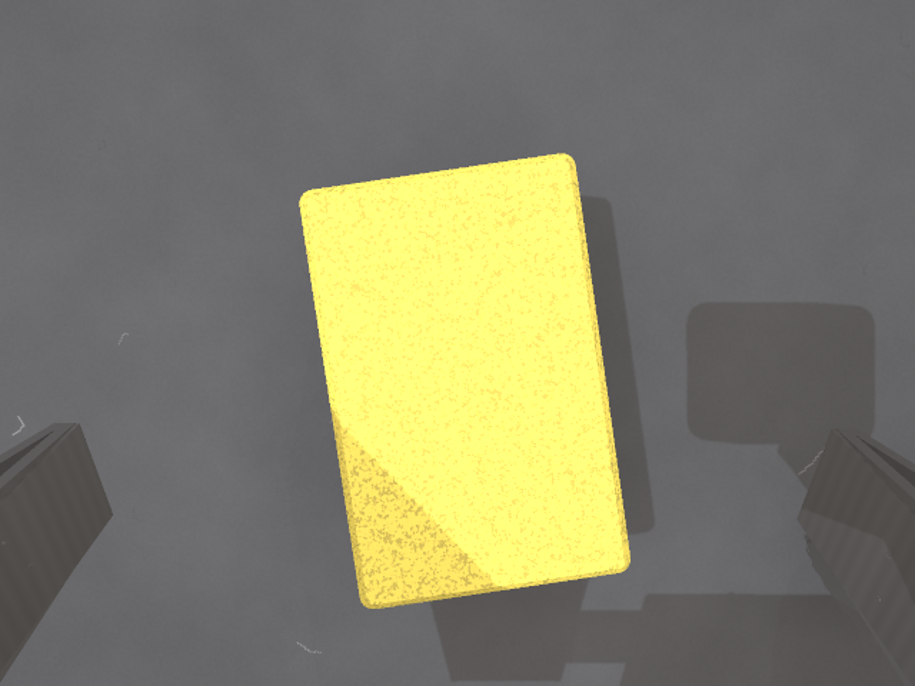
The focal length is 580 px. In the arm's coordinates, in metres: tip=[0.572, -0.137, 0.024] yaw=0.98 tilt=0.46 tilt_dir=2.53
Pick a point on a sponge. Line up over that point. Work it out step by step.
Sponge: pixel (466, 380)
Spot straight below the gripper: (454, 422)
Error right in the picture ~ 0.003 m
Error up in the picture ~ 0.010 m
Picture right, in the arm's axes = (cos(yaw), sin(yaw)) = (cos(0.98), sin(0.98)) = (0.557, 0.830)
Picture up, in the arm's axes = (-sin(yaw), cos(yaw)) = (-0.830, 0.557)
Move = error right * picture right + error up * picture up = 0.003 * (0.557, 0.830) + 0.010 * (-0.830, 0.557) = (-0.007, 0.008) m
New position = tip + move = (0.572, -0.137) + (-0.007, 0.008) = (0.565, -0.129) m
Distance to move = sqrt((-0.007)**2 + 0.008**2) = 0.011 m
Lined up before moving (within 0.02 m)? 0.011 < 0.02, so yes
